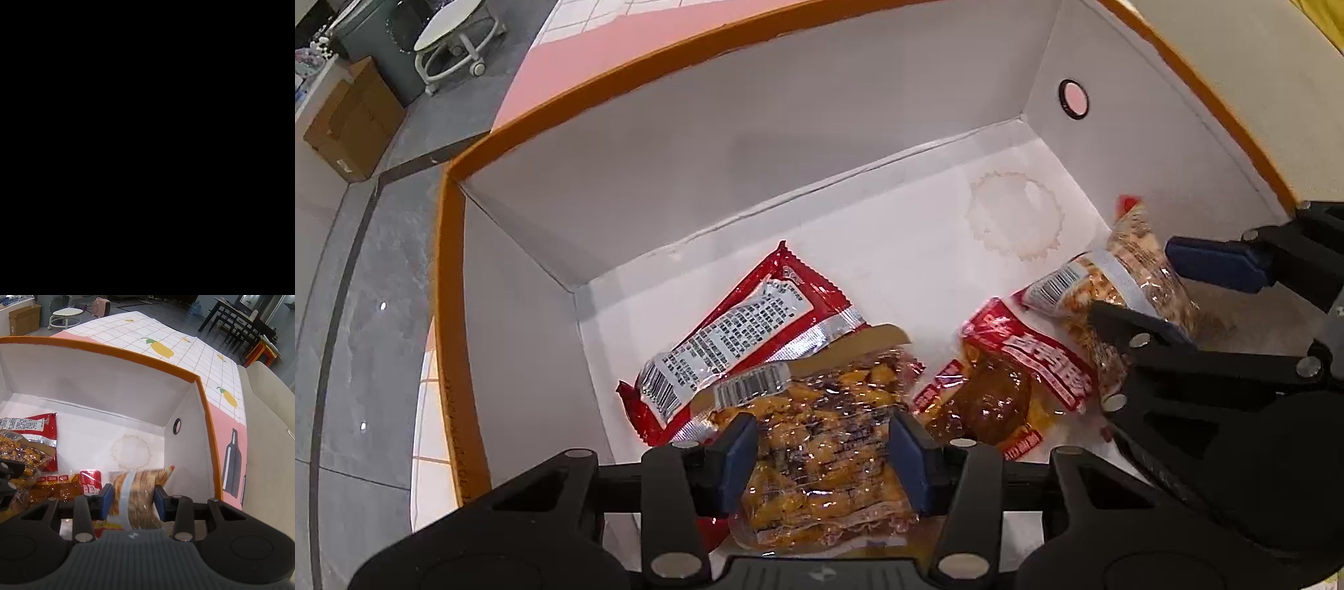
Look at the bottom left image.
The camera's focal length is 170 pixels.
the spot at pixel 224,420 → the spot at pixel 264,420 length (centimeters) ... 24.7
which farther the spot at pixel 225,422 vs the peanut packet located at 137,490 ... spot at pixel 225,422
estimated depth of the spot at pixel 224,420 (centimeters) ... 36.8
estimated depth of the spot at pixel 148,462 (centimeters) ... 23.9
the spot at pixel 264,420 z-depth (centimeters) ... 47.8
